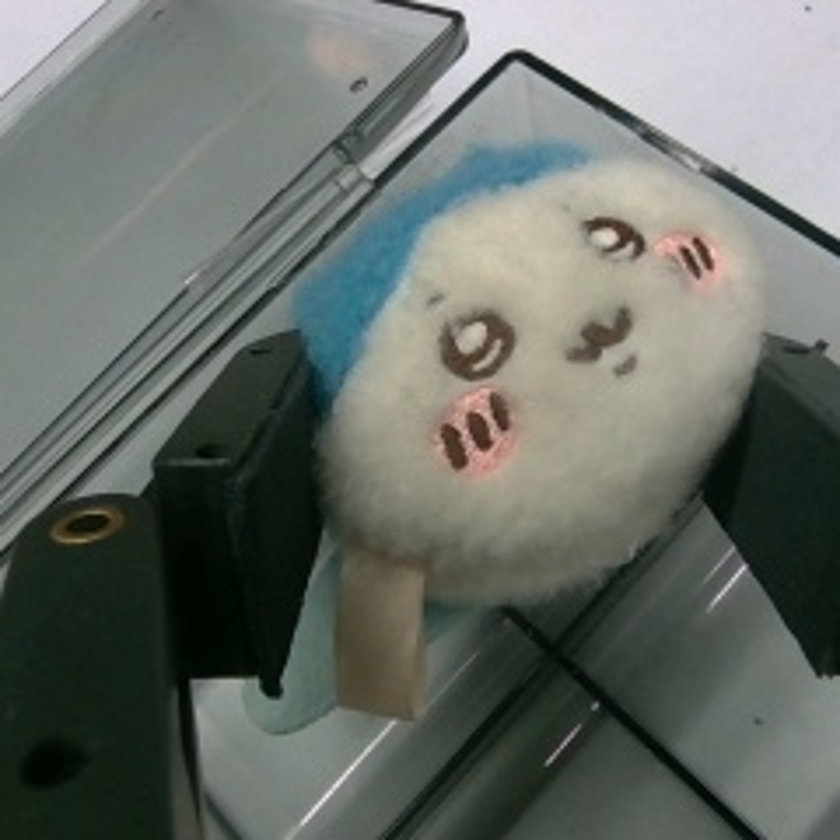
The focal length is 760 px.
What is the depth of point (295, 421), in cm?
8.1
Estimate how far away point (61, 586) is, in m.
0.062
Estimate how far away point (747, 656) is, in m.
0.120
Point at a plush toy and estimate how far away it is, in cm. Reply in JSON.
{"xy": [530, 316], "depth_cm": 7.7}
